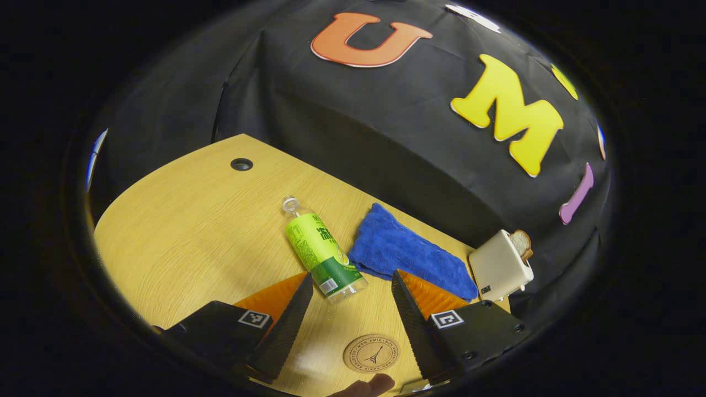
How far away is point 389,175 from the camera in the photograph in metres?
0.403

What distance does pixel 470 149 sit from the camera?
1.055 ft

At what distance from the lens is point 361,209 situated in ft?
1.284

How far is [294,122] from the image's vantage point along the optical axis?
1.224 feet

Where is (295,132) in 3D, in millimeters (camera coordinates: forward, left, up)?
(389, 144, 196)

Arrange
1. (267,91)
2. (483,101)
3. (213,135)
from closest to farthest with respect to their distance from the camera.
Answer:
(483,101), (267,91), (213,135)

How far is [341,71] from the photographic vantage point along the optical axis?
0.925 feet

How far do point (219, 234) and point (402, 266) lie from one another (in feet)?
0.970

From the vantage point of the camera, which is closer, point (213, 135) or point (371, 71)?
point (371, 71)

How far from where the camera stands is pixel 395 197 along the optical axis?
1.427 feet

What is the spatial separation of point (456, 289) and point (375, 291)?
6.69 inches

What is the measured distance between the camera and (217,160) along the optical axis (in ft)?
0.990

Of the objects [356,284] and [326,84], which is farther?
[326,84]

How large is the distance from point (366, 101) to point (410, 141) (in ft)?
0.449

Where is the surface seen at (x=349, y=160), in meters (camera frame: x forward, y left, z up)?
(0.405, 0.008, 0.112)

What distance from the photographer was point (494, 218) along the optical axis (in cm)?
40.4

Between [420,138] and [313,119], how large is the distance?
0.246 metres

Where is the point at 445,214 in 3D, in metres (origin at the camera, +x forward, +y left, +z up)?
(0.430, -0.250, -0.036)

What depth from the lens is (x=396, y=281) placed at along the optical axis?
0.121 meters

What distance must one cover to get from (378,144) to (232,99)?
455 millimetres

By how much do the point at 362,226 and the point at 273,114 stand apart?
38.1 centimetres

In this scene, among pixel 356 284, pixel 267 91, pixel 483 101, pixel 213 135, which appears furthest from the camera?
pixel 213 135

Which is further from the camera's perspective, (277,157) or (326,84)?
(277,157)
